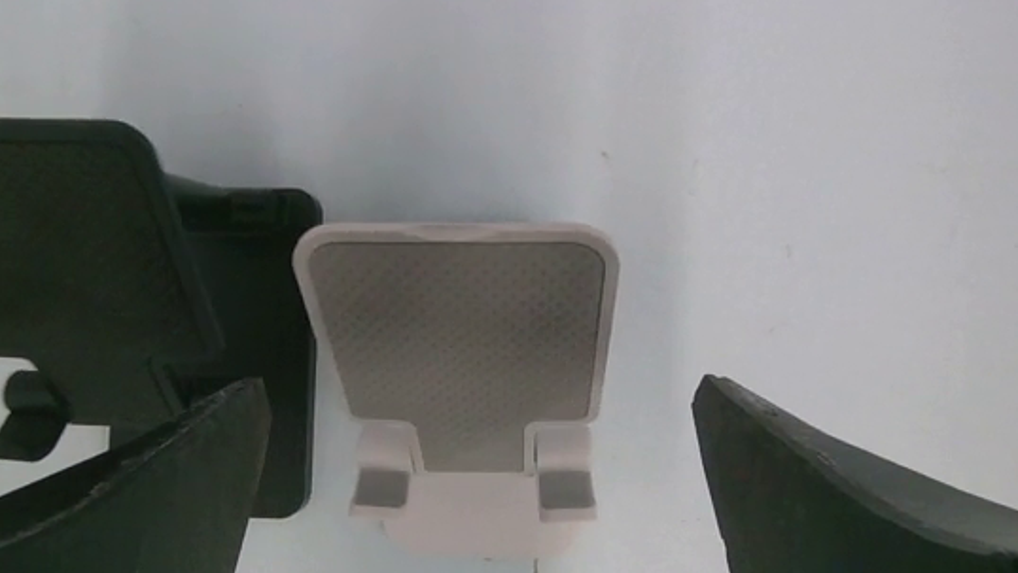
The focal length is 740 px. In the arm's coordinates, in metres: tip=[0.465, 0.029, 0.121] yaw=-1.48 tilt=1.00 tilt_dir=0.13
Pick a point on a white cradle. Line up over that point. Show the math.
White cradle: at (456, 381)
Spot straight below the gripper: (489, 379)
Error right in the picture ≈ -0.008 m
Error up in the picture ≈ 0.000 m
Picture right, in the arm's axes = (cos(yaw), sin(yaw)) = (cos(-1.48), sin(-1.48)) = (0.091, -0.996)
Picture up, in the arm's axes = (-sin(yaw), cos(yaw)) = (0.996, 0.091)
Move = error right · picture right + error up · picture up = -0.008 · (0.091, -0.996) + 0.000 · (0.996, 0.091) = (-0.001, 0.008) m
Target = tip + move = (0.465, 0.029) + (-0.001, 0.008) = (0.464, 0.037) m
Distance to move = √((-0.001)² + 0.008²) = 0.008 m
Already lined up (within 0.02 m)? 0.008 < 0.02, so yes
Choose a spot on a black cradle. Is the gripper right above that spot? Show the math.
Black cradle: at (87, 278)
Spot straight below the gripper: (489, 379)
Error right in the picture ≈ -0.092 m
Error up in the picture ≈ 0.023 m
Picture right, in the arm's axes = (cos(yaw), sin(yaw)) = (cos(-1.48), sin(-1.48)) = (0.091, -0.996)
Picture up, in the arm's axes = (-sin(yaw), cos(yaw)) = (0.996, 0.091)
Move = error right · picture right + error up · picture up = -0.092 · (0.091, -0.996) + 0.023 · (0.996, 0.091) = (0.015, 0.094) m
Target = tip + move = (0.465, 0.029) + (0.015, 0.094) = (0.480, 0.123) m
Distance to move = √(0.015² + 0.094²) = 0.095 m
Lined up (within 0.02 m)? 0.095 ≥ 0.02, so no
